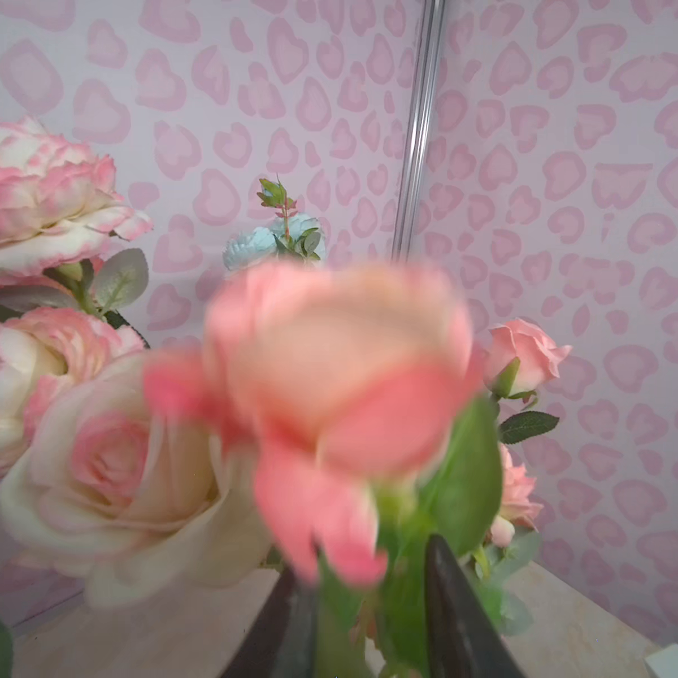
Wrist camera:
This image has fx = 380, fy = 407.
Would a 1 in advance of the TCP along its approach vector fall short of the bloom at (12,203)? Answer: yes
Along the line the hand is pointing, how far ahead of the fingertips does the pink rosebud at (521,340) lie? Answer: Looks like 7.6 in.
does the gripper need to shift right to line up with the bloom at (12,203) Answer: no
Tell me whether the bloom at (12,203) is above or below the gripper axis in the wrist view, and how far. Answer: Should be 2.7 in up.
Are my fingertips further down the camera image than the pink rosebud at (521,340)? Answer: Yes.
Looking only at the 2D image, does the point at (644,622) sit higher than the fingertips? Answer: No.
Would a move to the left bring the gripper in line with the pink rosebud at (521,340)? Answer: no
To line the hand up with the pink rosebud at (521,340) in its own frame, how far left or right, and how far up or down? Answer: You'd move 4.5 in right and 1.7 in down.
